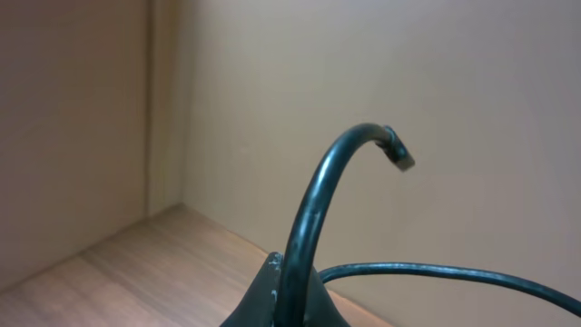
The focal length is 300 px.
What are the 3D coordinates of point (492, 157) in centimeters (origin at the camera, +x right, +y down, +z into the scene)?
(31.8, -1.0, 46.0)

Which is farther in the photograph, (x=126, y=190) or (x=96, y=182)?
(x=126, y=190)

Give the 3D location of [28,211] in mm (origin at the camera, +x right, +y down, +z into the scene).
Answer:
(-454, 81, 503)

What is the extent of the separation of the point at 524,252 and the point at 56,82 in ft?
2.675

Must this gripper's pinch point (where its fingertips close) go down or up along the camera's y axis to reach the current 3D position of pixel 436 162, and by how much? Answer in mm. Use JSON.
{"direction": "up", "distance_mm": 37}

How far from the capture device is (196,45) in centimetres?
66.7

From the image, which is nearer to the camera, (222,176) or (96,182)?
(96,182)

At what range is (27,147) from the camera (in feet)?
1.544

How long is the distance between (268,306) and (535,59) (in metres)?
0.515

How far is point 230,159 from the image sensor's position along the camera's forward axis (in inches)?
28.28

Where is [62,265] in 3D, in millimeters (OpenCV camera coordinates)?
(-456, 202, 579)

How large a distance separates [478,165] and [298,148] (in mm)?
327

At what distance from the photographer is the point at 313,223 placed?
0.251 feet

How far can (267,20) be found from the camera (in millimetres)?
570

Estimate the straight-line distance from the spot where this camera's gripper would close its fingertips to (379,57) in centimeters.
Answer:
47.8

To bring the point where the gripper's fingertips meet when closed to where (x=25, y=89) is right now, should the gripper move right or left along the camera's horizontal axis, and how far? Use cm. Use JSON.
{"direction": "left", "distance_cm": 40.4}

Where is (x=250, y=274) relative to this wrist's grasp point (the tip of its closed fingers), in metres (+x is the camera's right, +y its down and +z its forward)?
(-0.091, 0.217, 0.571)

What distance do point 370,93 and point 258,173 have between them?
1.030 feet

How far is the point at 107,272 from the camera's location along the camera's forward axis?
1.933ft

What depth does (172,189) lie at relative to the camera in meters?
0.798

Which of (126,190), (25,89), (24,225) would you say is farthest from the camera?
(126,190)

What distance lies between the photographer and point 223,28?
621 mm

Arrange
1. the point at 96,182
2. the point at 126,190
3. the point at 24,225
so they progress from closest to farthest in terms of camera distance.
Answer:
the point at 24,225 < the point at 96,182 < the point at 126,190

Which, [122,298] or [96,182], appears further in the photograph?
[96,182]

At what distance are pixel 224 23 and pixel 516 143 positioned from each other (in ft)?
1.888

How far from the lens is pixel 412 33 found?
0.463 meters

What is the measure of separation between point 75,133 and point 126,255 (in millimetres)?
278
